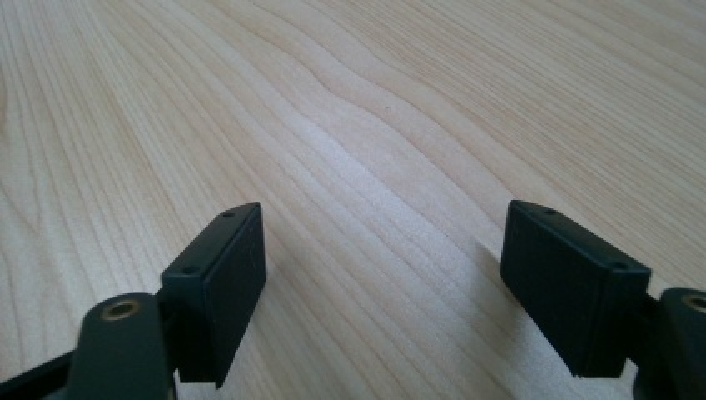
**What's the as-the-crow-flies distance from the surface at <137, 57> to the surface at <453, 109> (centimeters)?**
13.3 centimeters

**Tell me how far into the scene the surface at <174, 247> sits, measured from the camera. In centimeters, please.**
11.0 centimeters

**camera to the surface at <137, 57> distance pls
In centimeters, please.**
15.2 centimeters

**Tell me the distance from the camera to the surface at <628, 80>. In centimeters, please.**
14.7 centimeters

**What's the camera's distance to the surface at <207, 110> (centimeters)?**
13.7 centimeters

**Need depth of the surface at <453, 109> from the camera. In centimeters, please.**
13.8 centimeters

